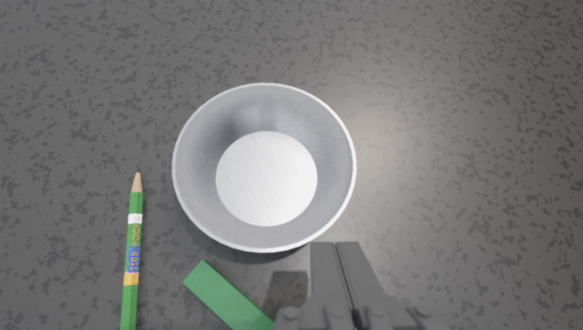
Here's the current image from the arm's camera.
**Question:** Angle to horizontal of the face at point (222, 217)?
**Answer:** 50 deg

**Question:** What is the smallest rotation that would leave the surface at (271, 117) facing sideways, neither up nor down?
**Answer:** 39 deg

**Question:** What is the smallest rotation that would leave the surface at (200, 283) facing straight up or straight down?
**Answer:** 0 deg

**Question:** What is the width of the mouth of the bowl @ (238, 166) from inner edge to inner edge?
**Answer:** 5 in

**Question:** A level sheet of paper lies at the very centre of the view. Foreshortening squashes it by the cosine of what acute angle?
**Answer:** 23 deg

